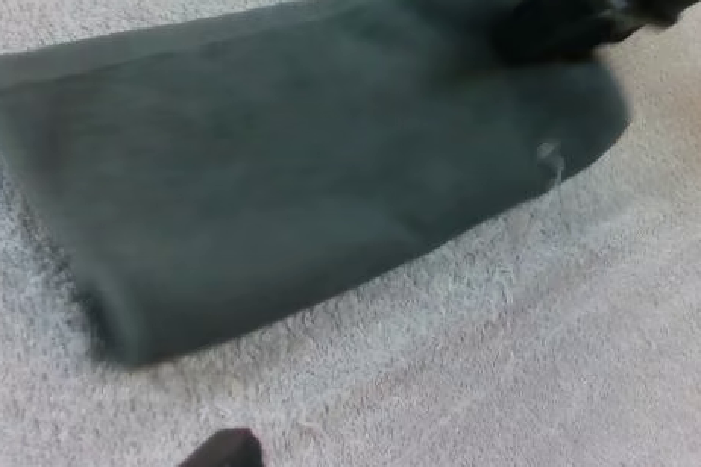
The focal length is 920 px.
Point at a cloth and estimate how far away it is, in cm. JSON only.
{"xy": [229, 170], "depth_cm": 38.5}
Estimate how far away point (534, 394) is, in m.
0.427
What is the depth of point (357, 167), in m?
0.422
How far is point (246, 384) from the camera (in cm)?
35.1
